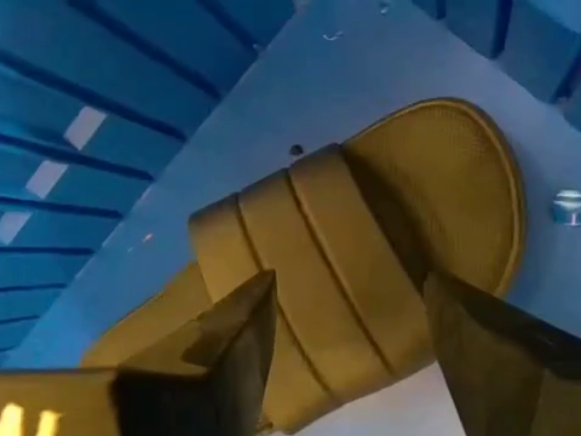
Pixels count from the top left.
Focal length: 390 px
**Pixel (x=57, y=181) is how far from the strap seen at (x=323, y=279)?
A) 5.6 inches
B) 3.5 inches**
A

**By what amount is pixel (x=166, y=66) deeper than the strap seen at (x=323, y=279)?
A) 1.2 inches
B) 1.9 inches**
B

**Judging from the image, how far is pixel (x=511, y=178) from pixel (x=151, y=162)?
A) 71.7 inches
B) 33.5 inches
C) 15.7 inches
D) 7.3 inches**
D

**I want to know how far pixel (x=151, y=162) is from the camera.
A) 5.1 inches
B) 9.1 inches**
B

